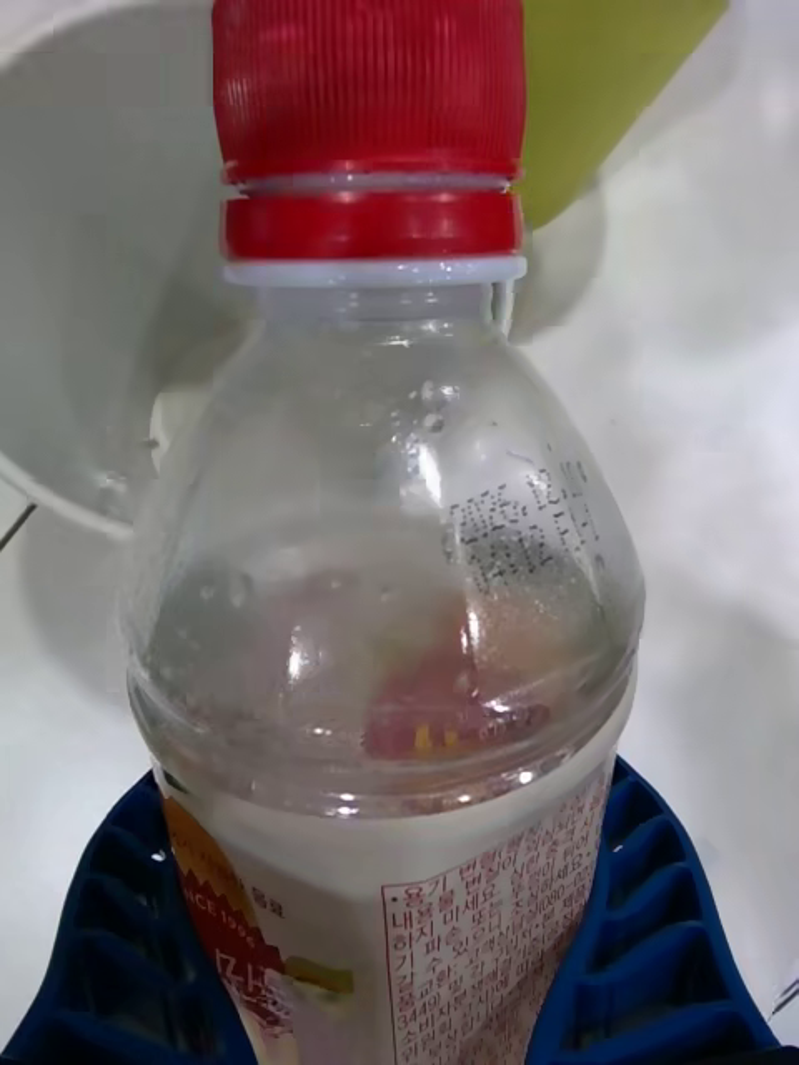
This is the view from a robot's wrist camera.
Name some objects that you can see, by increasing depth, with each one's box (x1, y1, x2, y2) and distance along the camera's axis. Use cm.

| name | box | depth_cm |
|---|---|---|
| white bowl | [0, 0, 246, 536] | 28.1 |
| yellow-green object | [519, 0, 727, 226] | 30.9 |

